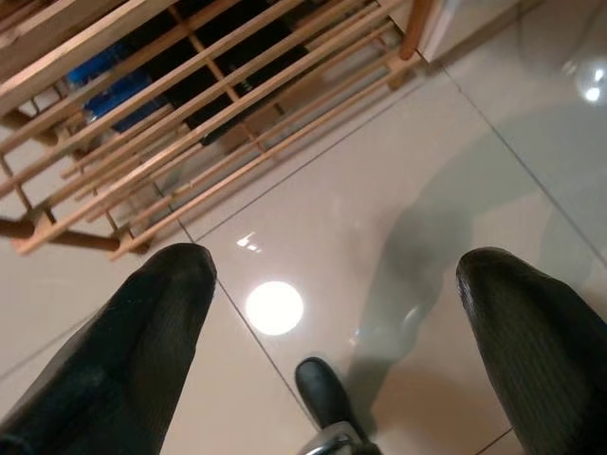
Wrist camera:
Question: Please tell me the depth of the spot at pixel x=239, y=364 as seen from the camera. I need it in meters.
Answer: 0.674m

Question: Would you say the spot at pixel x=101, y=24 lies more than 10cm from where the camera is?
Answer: Yes

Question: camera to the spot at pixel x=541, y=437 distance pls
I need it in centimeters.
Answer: 6.8cm

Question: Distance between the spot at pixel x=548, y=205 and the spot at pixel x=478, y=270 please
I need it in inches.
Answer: 28.9in

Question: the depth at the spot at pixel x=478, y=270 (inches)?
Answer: 3.7in

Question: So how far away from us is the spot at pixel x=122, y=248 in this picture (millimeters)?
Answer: 635mm

